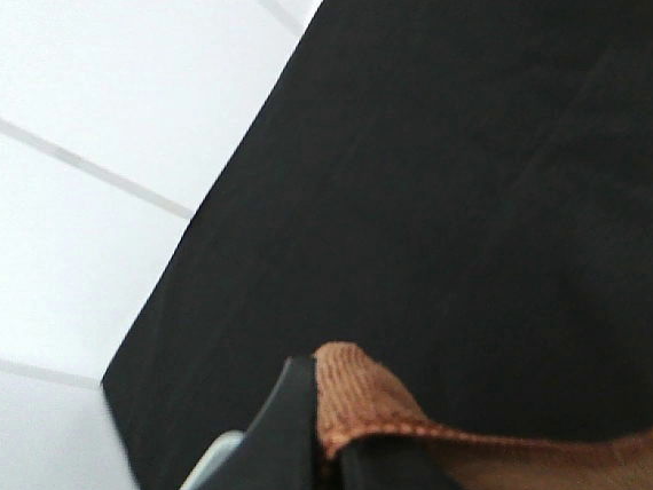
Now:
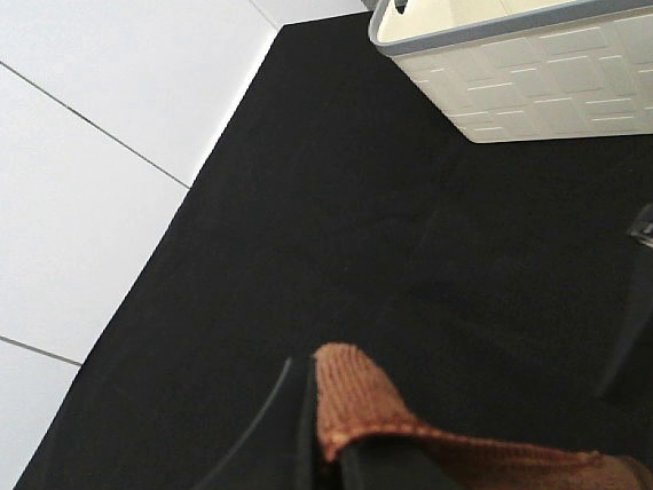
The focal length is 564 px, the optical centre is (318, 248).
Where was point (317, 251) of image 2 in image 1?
[447, 104]
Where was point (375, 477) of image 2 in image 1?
on the gripper
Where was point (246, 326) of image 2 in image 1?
[361, 184]
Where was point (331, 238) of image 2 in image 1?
[465, 90]
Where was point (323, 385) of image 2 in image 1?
on the gripper
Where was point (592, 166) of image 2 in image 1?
out of view
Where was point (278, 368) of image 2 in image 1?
[396, 227]
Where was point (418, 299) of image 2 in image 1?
[571, 158]
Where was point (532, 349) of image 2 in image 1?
out of view
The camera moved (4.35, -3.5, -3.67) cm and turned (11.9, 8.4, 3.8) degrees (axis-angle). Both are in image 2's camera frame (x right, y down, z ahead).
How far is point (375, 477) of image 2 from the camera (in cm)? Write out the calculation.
Same point in image 1: it moves with the camera, so can't triangulate
Estimated depth: about 7.4 cm
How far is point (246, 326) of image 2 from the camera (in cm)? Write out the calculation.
Same point in image 1: (361, 184)
Lens distortion: small
With the camera's turn undone = (361, 184) rotated by (-11.9, -8.4, -3.8) degrees = (277, 302)
Disparity in x = 277 - 246 = 31 px
Pixels from centre = 277 - 318 = -41 px
Depth = (focal length * move right - pixels from centre * move ahead) / disparity = (564 * 4.35 - (-41) * (-3.67)) / 31 = (2453.4 - 150.47) / 31 = 2302.93 / 31 = 74.3 cm
